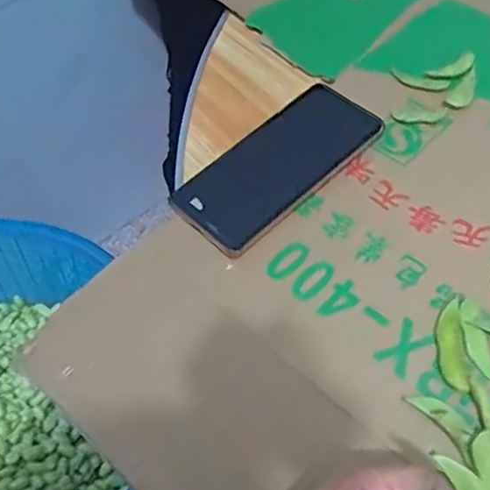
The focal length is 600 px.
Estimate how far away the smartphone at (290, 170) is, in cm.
45.2
